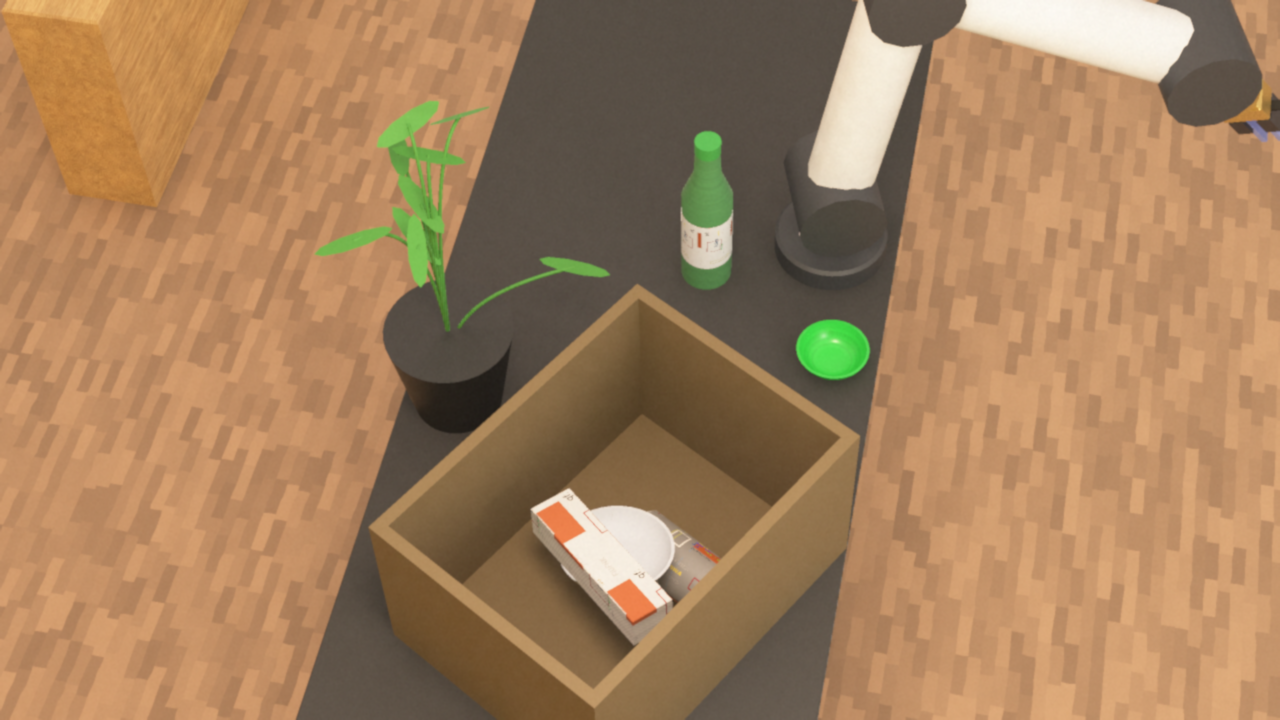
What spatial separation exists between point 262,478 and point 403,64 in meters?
0.88

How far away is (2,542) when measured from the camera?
3.06 meters

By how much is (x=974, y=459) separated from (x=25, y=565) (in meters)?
1.43

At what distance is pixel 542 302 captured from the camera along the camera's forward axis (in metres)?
2.46

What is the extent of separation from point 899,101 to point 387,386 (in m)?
1.22

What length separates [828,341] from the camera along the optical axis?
2413mm

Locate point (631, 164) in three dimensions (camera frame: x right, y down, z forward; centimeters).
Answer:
(-1.1, -24.6, 258.9)

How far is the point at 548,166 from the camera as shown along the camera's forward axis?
8.495 feet

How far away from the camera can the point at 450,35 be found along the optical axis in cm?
366.9

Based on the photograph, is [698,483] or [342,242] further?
[698,483]

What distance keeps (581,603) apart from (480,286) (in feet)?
1.23

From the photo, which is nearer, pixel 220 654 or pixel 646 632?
pixel 646 632

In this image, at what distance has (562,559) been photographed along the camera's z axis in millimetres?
2123

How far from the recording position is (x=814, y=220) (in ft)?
7.77

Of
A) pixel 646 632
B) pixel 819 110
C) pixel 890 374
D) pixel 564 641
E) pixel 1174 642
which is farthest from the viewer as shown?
pixel 890 374

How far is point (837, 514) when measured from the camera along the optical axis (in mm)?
2162

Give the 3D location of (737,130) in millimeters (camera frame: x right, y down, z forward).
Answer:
(124, -292, 2619)
